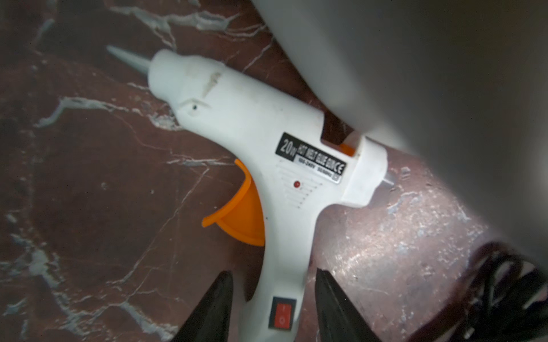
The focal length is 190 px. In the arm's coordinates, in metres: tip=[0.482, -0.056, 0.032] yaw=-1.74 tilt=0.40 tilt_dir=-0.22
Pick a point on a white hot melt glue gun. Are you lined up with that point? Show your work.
White hot melt glue gun: pixel (252, 124)
Going straight down, the gripper lands at: (273, 278)
Offset right in the image: about -0.009 m
Offset up in the image: about 0.069 m
Image right, in the arm's axes = (cos(yaw), sin(yaw)) = (cos(-1.74), sin(-1.74)) = (-0.168, -0.986)
Image up, in the arm's axes = (-sin(yaw), cos(yaw)) = (0.986, -0.168)
Move = offset right * image right + offset up * image up = -0.009 * (-0.168, -0.986) + 0.069 * (0.986, -0.168) = (0.070, -0.003) m
Goal = tip + move = (0.482, -0.056) + (0.070, -0.003) = (0.552, -0.059) m
Distance to move = sqrt(0.070^2 + (-0.003)^2) = 0.070 m
Lined up (within 0.02 m)? 0.070 >= 0.02, so no
